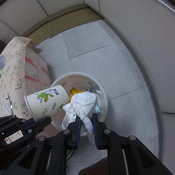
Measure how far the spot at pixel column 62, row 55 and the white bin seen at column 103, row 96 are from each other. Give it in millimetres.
Straight line: 401 millimetres.

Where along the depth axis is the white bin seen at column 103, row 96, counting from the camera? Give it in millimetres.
Maybe 207 millimetres.

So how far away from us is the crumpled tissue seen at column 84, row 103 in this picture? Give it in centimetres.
Somewhere near 10.2 centimetres.

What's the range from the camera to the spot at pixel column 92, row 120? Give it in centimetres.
Roughly 10.3 centimetres.

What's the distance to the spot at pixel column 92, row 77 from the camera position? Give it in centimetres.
I'd estimate 22.3 centimetres.

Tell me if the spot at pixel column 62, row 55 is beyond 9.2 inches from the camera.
yes

